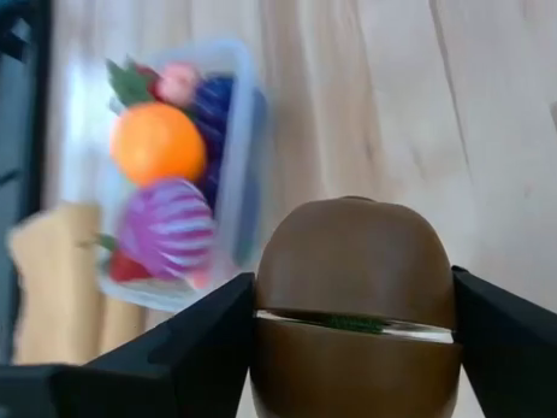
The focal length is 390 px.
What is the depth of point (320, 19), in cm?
27.2
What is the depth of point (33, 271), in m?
0.357
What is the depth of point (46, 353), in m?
0.331
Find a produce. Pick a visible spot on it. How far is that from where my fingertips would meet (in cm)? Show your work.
Where the fingertips would meet: pixel (349, 289), depth ≈ 11.0 cm
Produce: pixel (158, 146), depth ≈ 22.2 cm
Ahead = object depth − fingertip depth = 22.2 − 11.0 = 11.2 cm
Right of the fingertips ≈ -9.9 cm
Down from the fingertips ≈ -6.2 cm
Total distance = √(ahead² + right² + down²) = √(11.2² + (-9.9)² + (-6.2)²) = 16.2 cm
